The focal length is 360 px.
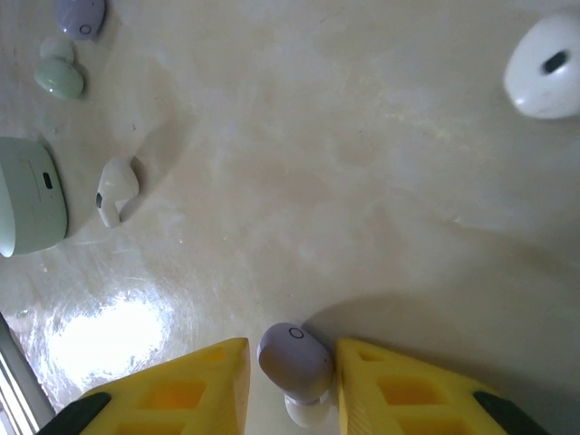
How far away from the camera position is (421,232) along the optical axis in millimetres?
77

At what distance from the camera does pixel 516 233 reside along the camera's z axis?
0.219 ft

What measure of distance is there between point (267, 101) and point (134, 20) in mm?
70

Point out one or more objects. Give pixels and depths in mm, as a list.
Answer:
- lavender earbud [294,362]: 89 mm
- white earbud [115,189]: 130 mm

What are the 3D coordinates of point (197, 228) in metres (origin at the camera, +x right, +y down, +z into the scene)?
(-0.032, 0.003, 0.121)

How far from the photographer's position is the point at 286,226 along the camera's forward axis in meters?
0.099

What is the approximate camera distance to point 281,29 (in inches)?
3.59

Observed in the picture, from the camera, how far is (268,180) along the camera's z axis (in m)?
0.100

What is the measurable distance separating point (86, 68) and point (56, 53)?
0.043 ft

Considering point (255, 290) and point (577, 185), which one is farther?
point (255, 290)

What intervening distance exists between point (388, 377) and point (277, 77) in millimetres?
76

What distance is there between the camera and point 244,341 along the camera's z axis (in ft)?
0.288

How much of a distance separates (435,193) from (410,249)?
0.045 feet

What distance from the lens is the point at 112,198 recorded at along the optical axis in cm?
13.1

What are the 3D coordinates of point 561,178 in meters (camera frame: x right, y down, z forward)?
(0.047, -0.008, 0.062)

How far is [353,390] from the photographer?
0.232ft

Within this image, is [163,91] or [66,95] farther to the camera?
[66,95]

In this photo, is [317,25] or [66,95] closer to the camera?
[317,25]
